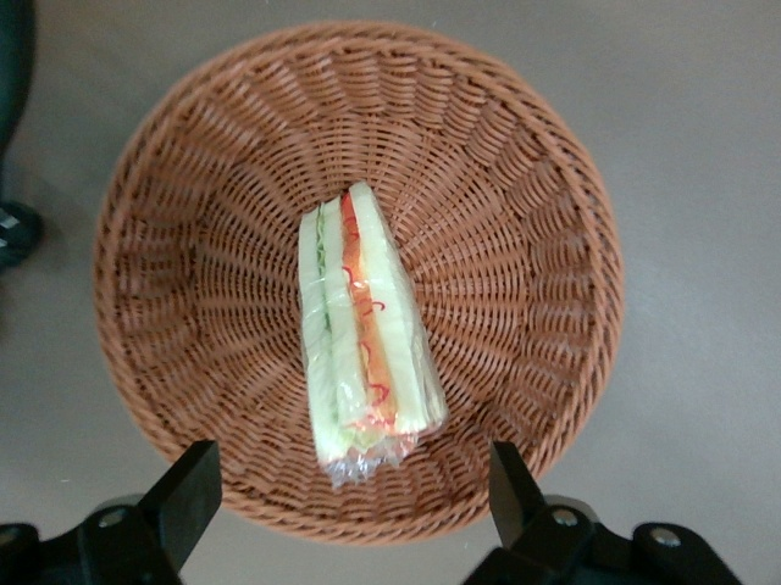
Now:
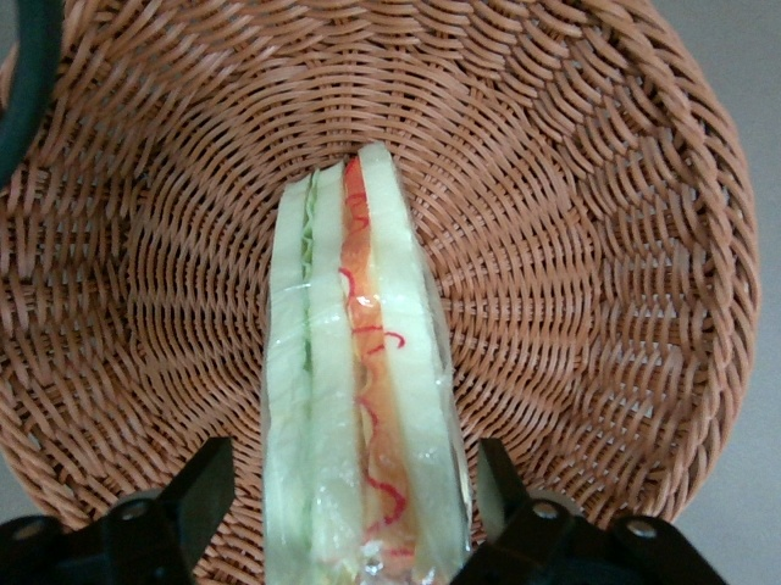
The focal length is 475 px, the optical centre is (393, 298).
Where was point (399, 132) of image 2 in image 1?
[376, 171]
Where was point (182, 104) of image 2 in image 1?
[227, 166]
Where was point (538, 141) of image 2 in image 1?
[474, 168]
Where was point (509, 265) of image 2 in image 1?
[461, 255]
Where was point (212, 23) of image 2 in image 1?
[246, 114]
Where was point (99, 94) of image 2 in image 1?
[176, 169]
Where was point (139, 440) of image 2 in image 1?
[214, 404]
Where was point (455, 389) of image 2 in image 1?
[433, 346]
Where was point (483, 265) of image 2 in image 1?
[443, 257]
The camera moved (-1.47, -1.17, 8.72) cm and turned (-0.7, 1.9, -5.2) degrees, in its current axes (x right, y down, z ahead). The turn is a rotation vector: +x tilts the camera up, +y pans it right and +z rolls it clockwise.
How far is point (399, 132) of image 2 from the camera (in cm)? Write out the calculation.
Same point in image 1: (376, 171)
Lens distortion: small
Corrected for the turn = (376, 171) rotated by (0.7, -1.9, 5.2) degrees = (372, 163)
Shift in y = 163 - 132 = 31 px
Pixels from centre = 163 - 298 = -135 px
Depth = (focal length * move down - pixels from centre * move ahead) / shift = (475 * (-1.17) - (-135) * 8.72) / 31 = (-555.75 - (-1177.2)) / 31 = 621.45 / 31 = 20.0 cm
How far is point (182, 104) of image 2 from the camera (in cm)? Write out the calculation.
Same point in image 1: (227, 166)
Lens distortion: small
Corrected for the turn = (227, 166) rotated by (0.7, -1.9, 5.2) degrees = (222, 143)
Shift in x = 222 - 182 = 40 px
Pixels from centre = 222 - 393 = -171 px
Depth = (focal length * move right - pixels from centre * move ahead) / shift = (475 * (-1.47) - (-171) * 8.72) / 40 = (-698.25 - (-1491.12)) / 40 = 792.87 / 40 = 19.8 cm
